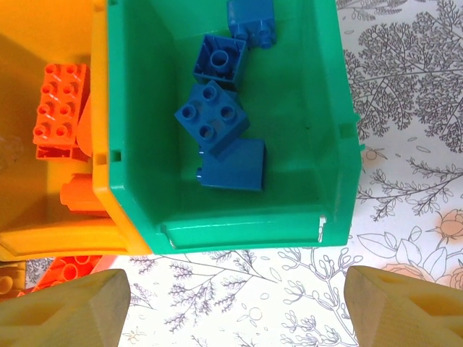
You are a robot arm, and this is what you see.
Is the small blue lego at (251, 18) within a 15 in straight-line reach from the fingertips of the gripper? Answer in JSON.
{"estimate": true}
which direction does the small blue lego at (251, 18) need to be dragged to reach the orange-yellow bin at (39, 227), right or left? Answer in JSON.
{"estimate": "left"}
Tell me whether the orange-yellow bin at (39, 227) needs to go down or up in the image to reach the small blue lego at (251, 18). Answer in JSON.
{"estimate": "up"}
